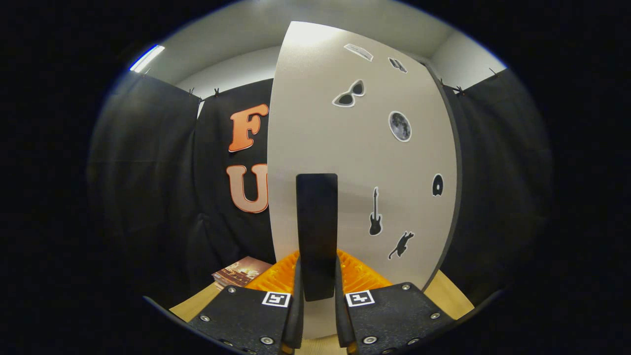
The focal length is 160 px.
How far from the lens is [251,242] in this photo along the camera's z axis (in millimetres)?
854

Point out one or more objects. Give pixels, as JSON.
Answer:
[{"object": "black vertical handle", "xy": [317, 222]}]

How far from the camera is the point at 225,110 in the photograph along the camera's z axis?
0.845 m

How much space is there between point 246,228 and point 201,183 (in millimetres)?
454

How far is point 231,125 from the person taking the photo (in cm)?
83.6

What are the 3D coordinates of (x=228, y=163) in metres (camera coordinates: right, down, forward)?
(-0.534, -0.139, 0.845)

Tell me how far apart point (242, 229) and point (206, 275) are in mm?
560

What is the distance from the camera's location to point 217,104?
0.857 meters

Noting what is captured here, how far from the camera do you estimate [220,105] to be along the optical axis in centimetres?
85.3

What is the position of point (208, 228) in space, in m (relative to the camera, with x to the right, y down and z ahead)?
(-0.725, 0.336, 0.843)

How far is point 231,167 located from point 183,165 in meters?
0.401

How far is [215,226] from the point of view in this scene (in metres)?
0.853

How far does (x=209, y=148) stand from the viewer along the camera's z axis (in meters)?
0.863

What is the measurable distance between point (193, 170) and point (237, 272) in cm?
80.9

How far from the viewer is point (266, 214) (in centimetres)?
82.6
